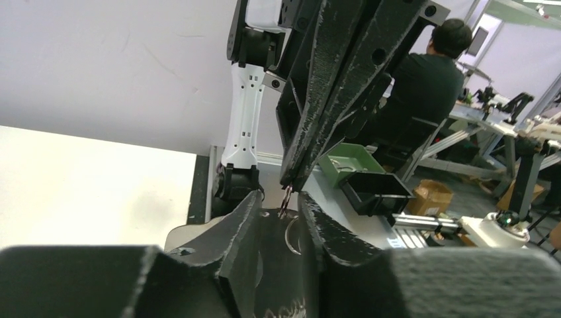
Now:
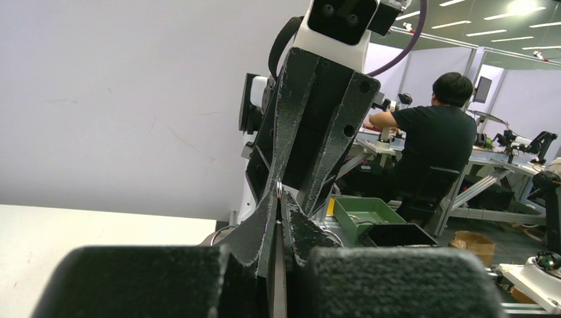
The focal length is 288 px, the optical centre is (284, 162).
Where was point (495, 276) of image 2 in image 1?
[455, 227]
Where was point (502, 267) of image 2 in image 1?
[463, 220]
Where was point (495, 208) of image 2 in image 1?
[460, 161]
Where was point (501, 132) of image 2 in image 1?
[483, 89]
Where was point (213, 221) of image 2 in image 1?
[193, 155]
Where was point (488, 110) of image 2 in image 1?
[476, 64]
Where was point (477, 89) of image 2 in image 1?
[473, 40]
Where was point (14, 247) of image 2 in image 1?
out of view
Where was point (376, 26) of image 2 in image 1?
moved
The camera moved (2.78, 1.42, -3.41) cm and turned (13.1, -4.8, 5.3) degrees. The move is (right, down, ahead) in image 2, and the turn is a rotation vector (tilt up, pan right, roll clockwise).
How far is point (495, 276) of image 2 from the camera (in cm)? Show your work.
In image 1: (455, 227)
Lens distortion: small
Corrected for the turn = (455, 227) rotated by (-13.1, 4.8, -5.3) degrees = (515, 287)
Parallax in x = 515 - 495 = 20 px
Pixels from centre = 515 - 284 = 231 px
Depth = (focal length · move right - pixels from centre · move ahead) / parallax = (288 · 2.78 - 231 · (-3.41)) / 20 = (800.64 - (-787.71)) / 20 = 1588.35 / 20 = 79.4 cm
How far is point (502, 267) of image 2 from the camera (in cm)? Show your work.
In image 1: (463, 220)
Lens distortion: small
Corrected for the turn = (463, 220) rotated by (-13.1, 4.8, -5.3) degrees = (522, 278)
Parallax in x = 522 - 502 = 20 px
Pixels from centre = 522 - 284 = 238 px
Depth = (focal length · move right - pixels from centre · move ahead) / parallax = (288 · 2.78 - 238 · (-3.41)) / 20 = (800.64 - (-811.58)) / 20 = 1612.22 / 20 = 80.6 cm
